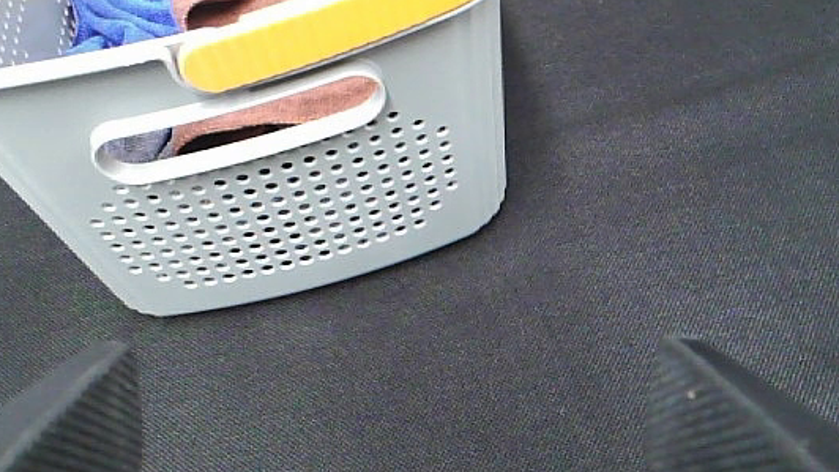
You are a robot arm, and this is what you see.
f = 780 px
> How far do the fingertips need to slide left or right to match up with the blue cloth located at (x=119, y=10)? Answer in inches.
6.5 inches left.
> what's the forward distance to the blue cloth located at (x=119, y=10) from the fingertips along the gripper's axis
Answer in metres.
About 0.399 metres, forward only.
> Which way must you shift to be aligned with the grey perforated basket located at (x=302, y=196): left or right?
Left, as far as I can tell.
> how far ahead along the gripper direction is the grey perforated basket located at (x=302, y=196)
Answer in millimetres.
241 millimetres more.
